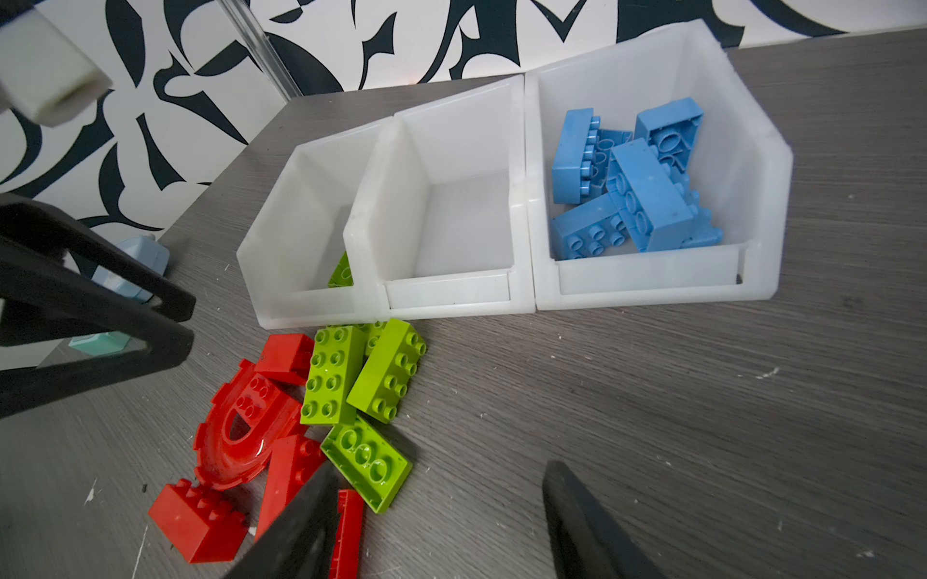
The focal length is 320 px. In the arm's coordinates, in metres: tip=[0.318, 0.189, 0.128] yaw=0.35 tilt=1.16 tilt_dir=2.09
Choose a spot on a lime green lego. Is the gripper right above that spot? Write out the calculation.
Lime green lego: pixel (368, 461)
Going straight down, the gripper lands at: (516, 516)
Gap right in the picture ≈ -0.089 m
Gap up in the picture ≈ 0.031 m
Picture right, in the arm's axes = (cos(yaw), sin(yaw)) = (cos(0.35), sin(0.35)) = (0.939, 0.343)
Picture up, in the arm's axes = (-sin(yaw), cos(yaw)) = (-0.343, 0.939)
Move = gap right · picture right + gap up · picture up = -0.089 · (0.939, 0.343) + 0.031 · (-0.343, 0.939) = (-0.094, -0.001) m
Goal = tip + move = (0.318, 0.189) + (-0.094, -0.001) = (0.224, 0.188) m
Distance to move = √((-0.094)² + (-0.001)²) = 0.094 m
Lined up (within 0.02 m)? 0.094 ≥ 0.02, so no
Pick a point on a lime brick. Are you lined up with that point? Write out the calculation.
Lime brick: pixel (336, 363)
Going straight down, the gripper lands at: (516, 516)
Gap right in the picture ≈ -0.103 m
Gap up in the picture ≈ 0.085 m
Picture right, in the arm's axes = (cos(yaw), sin(yaw)) = (cos(0.35), sin(0.35)) = (0.939, 0.343)
Picture up, in the arm's axes = (-sin(yaw), cos(yaw)) = (-0.343, 0.939)
Move = gap right · picture right + gap up · picture up = -0.103 · (0.939, 0.343) + 0.085 · (-0.343, 0.939) = (-0.126, 0.044) m
Goal = tip + move = (0.318, 0.189) + (-0.126, 0.044) = (0.192, 0.233) m
Distance to move = √((-0.126)² + 0.044²) = 0.133 m
Lined up (within 0.02 m)? 0.133 ≥ 0.02, so no
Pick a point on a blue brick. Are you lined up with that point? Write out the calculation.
Blue brick: pixel (667, 125)
Going straight down, the gripper lands at: (516, 516)
Gap right in the picture ≈ 0.136 m
Gap up in the picture ≈ 0.183 m
Picture right, in the arm's axes = (cos(yaw), sin(yaw)) = (cos(0.35), sin(0.35)) = (0.939, 0.343)
Picture up, in the arm's axes = (-sin(yaw), cos(yaw)) = (-0.343, 0.939)
Move = gap right · picture right + gap up · picture up = 0.136 · (0.939, 0.343) + 0.183 · (-0.343, 0.939) = (0.065, 0.218) m
Goal = tip + move = (0.318, 0.189) + (0.065, 0.218) = (0.383, 0.407) m
Distance to move = √(0.065² + 0.218²) = 0.227 m
Lined up (within 0.02 m)? 0.227 ≥ 0.02, so no
